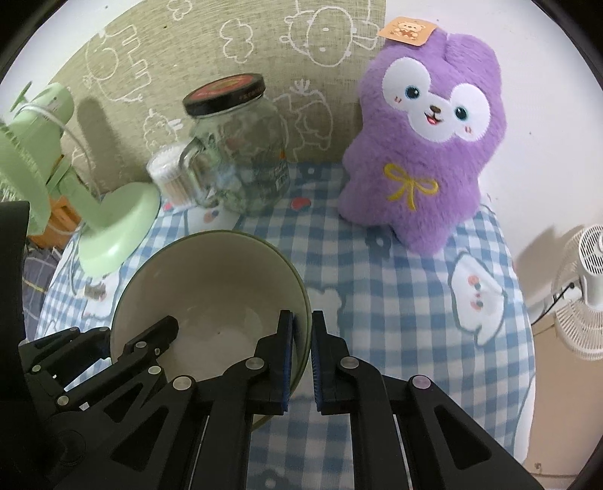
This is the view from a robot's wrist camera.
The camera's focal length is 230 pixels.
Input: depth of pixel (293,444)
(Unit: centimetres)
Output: 13.1 cm.
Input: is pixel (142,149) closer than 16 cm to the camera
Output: No.
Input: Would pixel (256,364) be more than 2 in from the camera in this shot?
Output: Yes.
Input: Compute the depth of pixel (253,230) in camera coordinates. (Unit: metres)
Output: 0.239 m.
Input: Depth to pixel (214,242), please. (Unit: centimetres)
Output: 14.4 cm.
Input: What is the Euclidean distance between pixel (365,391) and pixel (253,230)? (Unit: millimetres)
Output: 202 mm.
